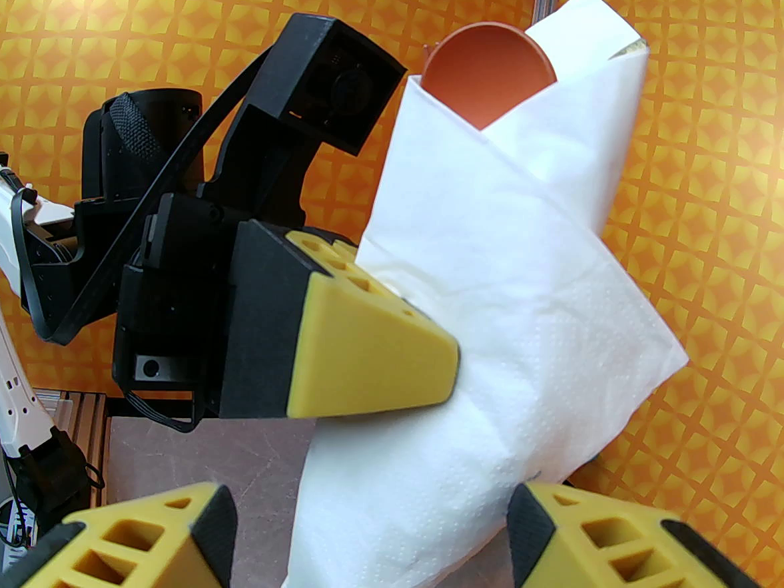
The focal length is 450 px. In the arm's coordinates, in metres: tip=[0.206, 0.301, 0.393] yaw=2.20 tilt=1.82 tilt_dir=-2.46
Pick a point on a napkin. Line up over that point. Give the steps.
Napkin: at (504, 306)
Going straight down, the gripper lands at: (360, 540)
Gap right in the picture ~ 0.018 m
Gap up in the picture ~ 0.010 m
Picture right, in the arm's axes = (cos(yaw), sin(yaw)) = (cos(2.20), sin(2.20)) = (-0.589, 0.808)
Picture up, in the arm's axes = (-sin(yaw), cos(yaw)) = (-0.808, -0.589)
Move = gap right * picture right + gap up * picture up = 0.018 * (-0.589, 0.808) + 0.010 * (-0.808, -0.589) = (-0.019, 0.009) m
Goal = tip + move = (0.206, 0.301) + (-0.019, 0.009) = (0.187, 0.310) m
Length of the move = sqrt((-0.019)**2 + 0.009**2) = 0.021 m
Lined up before moving (within 0.02 m)? 0.021 >= 0.02, so no
